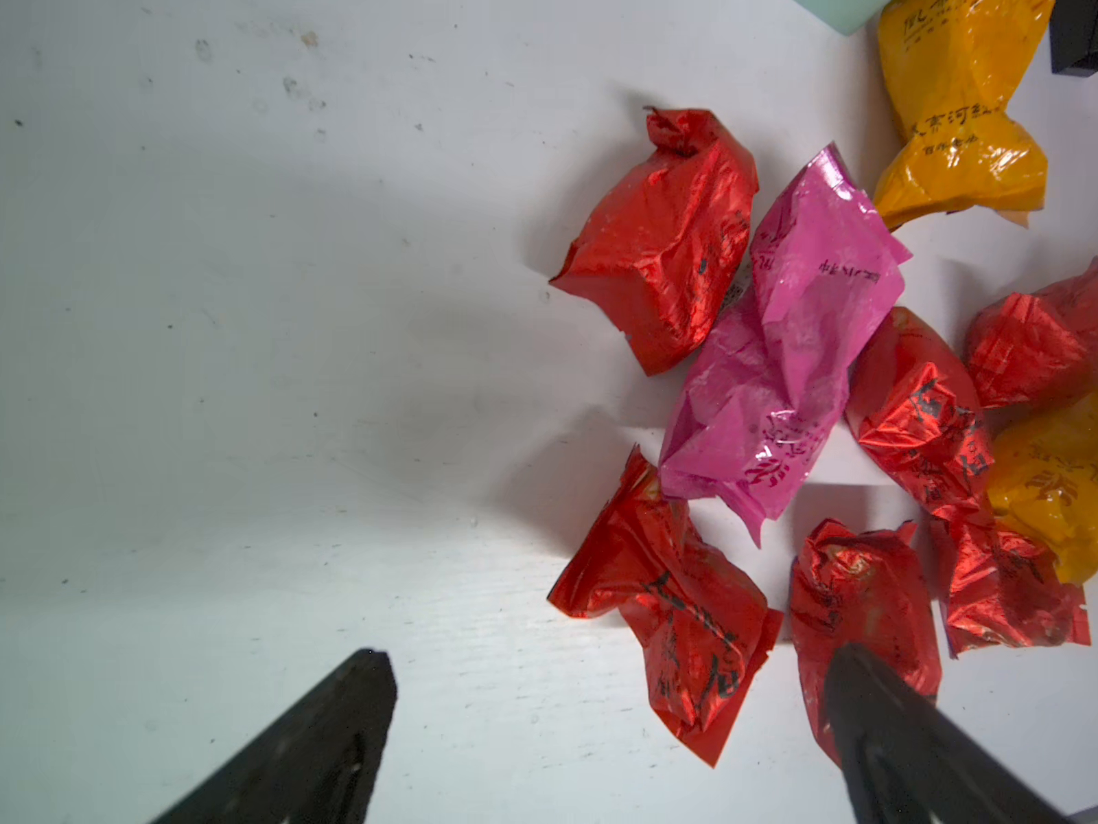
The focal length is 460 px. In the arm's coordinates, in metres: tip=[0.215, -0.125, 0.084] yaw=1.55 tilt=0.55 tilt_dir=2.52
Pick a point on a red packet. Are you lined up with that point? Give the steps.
Red packet: pixel (861, 599)
Where the gripper would land: (569, 588)
Offset right in the picture ≈ 0.117 m
Offset up in the picture ≈ -0.021 m
Picture right, in the arm's axes = (cos(yaw), sin(yaw)) = (cos(1.55), sin(1.55)) = (0.021, 1.000)
Picture up, in the arm's axes = (-sin(yaw), cos(yaw)) = (-1.000, 0.021)
Move = offset right · picture right + offset up · picture up = 0.117 · (0.021, 1.000) + (-0.021) · (-1.000, 0.021) = (0.023, 0.117) m
Target = tip + move = (0.215, -0.125) + (0.023, 0.117) = (0.238, -0.008) m
Distance to move = √(0.023² + 0.117²) = 0.119 m
Lined up (within 0.02 m)? 0.119 ≥ 0.02, so no
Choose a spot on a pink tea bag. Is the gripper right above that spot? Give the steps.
Pink tea bag: pixel (765, 393)
Where the gripper would land: (569, 588)
Offset right in the picture ≈ 0.062 m
Offset up in the picture ≈ 0.054 m
Picture right, in the arm's axes = (cos(yaw), sin(yaw)) = (cos(1.55), sin(1.55)) = (0.021, 1.000)
Picture up, in the arm's axes = (-sin(yaw), cos(yaw)) = (-1.000, 0.021)
Move = offset right · picture right + offset up · picture up = 0.062 · (0.021, 1.000) + 0.054 · (-1.000, 0.021) = (-0.053, 0.063) m
Target = tip + move = (0.215, -0.125) + (-0.053, 0.063) = (0.162, -0.062) m
Distance to move = √((-0.053)² + 0.063²) = 0.082 m
Lined up (within 0.02 m)? 0.082 ≥ 0.02, so no
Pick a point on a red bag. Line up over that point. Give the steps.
Red bag: pixel (655, 253)
Where the gripper would land: (569, 588)
Offset right in the picture ≈ 0.027 m
Offset up in the picture ≈ 0.095 m
Picture right, in the arm's axes = (cos(yaw), sin(yaw)) = (cos(1.55), sin(1.55)) = (0.021, 1.000)
Picture up, in the arm's axes = (-sin(yaw), cos(yaw)) = (-1.000, 0.021)
Move = offset right · picture right + offset up · picture up = 0.027 · (0.021, 1.000) + 0.095 · (-1.000, 0.021) = (-0.094, 0.029) m
Target = tip + move = (0.215, -0.125) + (-0.094, 0.029) = (0.121, -0.096) m
Distance to move = √((-0.094)² + 0.029²) = 0.098 m
Lined up to begin with (within 0.02 m)? 0.098 ≥ 0.02, so no
